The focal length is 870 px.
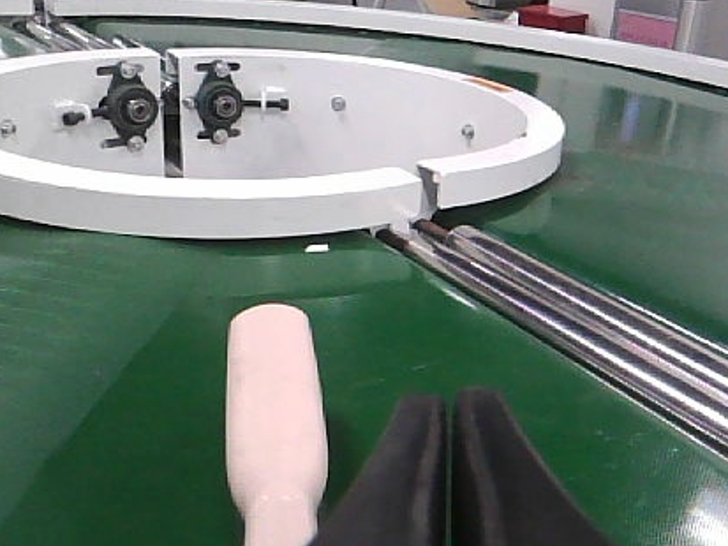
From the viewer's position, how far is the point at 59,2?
4.986 feet

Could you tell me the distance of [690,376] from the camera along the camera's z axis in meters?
0.508

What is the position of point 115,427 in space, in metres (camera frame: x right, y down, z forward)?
(-0.119, 0.074, 0.438)

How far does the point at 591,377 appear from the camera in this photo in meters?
0.498

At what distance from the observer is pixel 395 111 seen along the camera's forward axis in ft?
3.777

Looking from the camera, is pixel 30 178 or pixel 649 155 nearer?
pixel 30 178

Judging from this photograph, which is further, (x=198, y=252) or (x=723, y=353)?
(x=198, y=252)

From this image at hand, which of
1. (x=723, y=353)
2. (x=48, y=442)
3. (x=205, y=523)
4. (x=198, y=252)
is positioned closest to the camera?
(x=205, y=523)

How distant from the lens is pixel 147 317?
0.540 m

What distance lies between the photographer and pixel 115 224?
2.120 feet

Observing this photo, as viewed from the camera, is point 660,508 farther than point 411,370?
No

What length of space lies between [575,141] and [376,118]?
0.279m

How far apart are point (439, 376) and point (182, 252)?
23.0 cm

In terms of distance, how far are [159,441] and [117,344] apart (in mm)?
102

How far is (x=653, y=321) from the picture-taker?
1.888 ft

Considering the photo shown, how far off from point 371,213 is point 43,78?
0.505 m

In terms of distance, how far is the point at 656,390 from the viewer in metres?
0.490

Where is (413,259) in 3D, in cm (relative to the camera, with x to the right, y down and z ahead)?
(3.8, -1.0, 66.6)

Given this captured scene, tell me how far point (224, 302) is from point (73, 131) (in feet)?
1.829

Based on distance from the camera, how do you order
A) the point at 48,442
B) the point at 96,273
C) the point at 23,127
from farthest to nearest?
1. the point at 23,127
2. the point at 96,273
3. the point at 48,442

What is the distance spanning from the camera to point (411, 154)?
44.86 inches

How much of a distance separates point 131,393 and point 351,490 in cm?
39.3

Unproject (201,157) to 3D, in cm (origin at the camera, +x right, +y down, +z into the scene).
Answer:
(-21.3, -15.3, 116.7)
